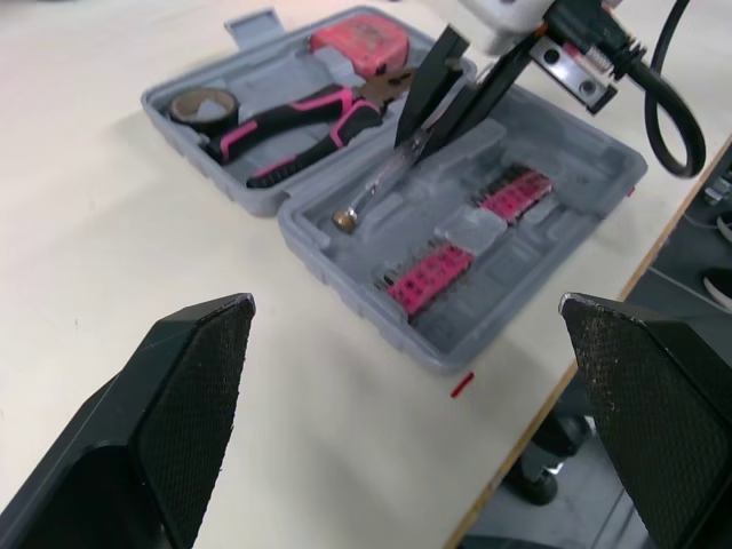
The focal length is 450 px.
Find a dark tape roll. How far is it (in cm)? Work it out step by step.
Location: (187, 103)
Opposite edges: (169, 109), (236, 114)
Size in the image = sqrt((236 - 169)^2 + (114 - 109)^2) = 67 px
Actual size: about 4.2 cm
Distance from the camera = focal length * actual size / size in the image = 450 * 4.2 / 67 = 28.2 cm
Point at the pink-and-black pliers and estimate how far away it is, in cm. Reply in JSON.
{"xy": [357, 109], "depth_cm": 28.7}
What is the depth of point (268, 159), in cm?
26.9
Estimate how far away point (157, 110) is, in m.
0.280
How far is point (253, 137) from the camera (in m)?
0.273
